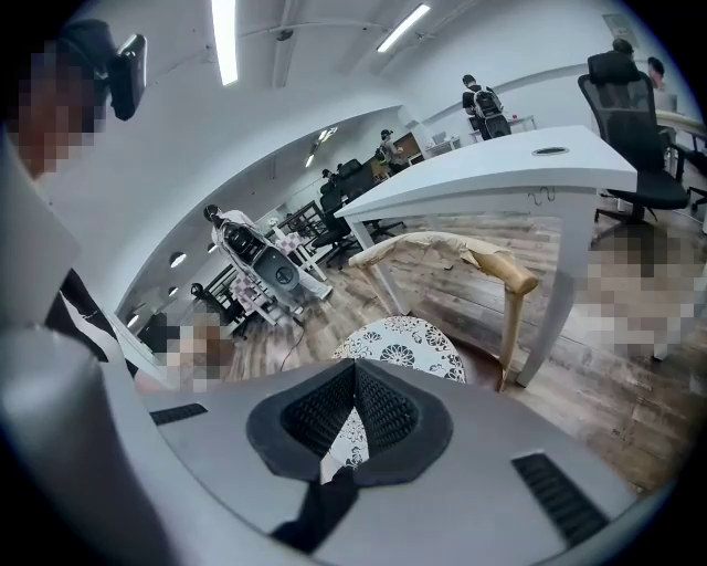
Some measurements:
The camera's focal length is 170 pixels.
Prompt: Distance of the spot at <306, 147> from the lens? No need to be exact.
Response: I'd say 4.9m.

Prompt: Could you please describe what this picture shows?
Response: This is a wide-angle view of a bright room with wooden flooring, white desks, black office chairs and several people, with a gripper with dark textured pads in the foreground.

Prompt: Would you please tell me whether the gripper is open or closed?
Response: The gripper looks closed, as the tips of its pads meet.

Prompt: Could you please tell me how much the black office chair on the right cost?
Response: I'm sorry, but I can't tell the chair's price from a photo.

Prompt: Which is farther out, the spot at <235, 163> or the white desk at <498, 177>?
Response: Farther: the spot at <235, 163>

